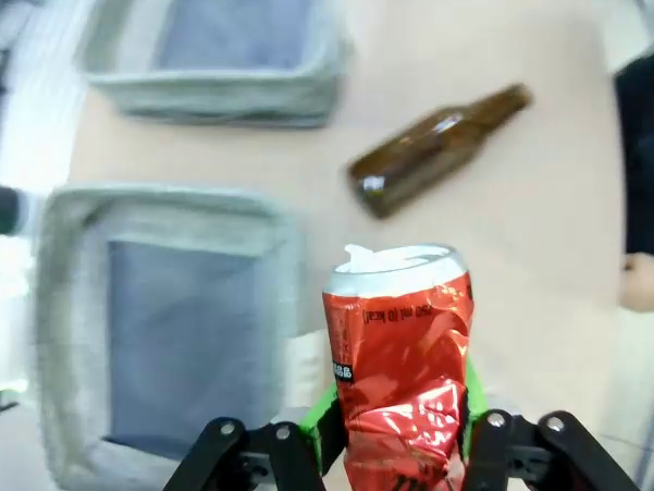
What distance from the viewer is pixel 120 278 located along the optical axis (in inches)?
13.23

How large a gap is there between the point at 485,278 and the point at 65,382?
40.5 cm

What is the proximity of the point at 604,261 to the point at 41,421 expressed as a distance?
1.825 ft

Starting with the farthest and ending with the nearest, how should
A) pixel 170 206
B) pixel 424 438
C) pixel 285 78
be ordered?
pixel 170 206
pixel 285 78
pixel 424 438

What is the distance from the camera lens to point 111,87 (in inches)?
10.64

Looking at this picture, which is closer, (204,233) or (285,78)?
(285,78)

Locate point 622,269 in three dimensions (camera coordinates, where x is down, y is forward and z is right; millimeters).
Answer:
(22, 336, 311)

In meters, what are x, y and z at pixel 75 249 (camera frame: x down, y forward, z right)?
(0.002, 0.327, -0.239)

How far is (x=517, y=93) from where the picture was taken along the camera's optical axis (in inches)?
12.26

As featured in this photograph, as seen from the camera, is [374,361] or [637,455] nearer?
[374,361]

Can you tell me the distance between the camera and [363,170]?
0.979ft

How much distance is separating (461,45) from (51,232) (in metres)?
0.420

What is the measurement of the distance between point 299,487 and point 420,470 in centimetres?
4.6

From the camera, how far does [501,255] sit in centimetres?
33.8

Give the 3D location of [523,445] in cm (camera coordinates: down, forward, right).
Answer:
(5.0, 8.3, 5.0)

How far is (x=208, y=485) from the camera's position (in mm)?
78

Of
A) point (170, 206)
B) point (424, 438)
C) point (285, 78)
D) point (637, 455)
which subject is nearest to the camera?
point (424, 438)

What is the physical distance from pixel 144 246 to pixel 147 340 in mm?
86

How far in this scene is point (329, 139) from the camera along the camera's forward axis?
34.5 cm

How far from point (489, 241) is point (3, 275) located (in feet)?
2.105

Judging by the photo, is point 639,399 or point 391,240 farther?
point 639,399

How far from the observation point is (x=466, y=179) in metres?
0.343

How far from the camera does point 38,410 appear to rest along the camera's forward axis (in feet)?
0.853
